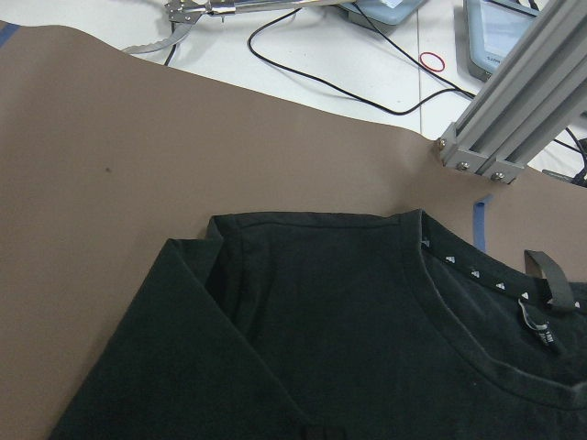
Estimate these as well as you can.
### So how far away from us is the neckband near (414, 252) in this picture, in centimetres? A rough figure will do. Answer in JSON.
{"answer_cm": 30}

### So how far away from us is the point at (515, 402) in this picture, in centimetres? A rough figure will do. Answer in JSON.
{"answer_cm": 26}

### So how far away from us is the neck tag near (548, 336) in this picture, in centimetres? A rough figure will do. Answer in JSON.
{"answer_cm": 29}

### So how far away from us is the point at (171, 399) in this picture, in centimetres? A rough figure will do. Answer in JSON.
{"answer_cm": 21}

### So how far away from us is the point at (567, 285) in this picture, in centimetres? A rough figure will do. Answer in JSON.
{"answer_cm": 31}

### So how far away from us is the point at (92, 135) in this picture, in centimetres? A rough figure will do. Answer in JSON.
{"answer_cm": 30}

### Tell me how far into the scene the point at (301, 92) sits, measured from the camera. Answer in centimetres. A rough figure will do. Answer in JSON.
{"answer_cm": 54}

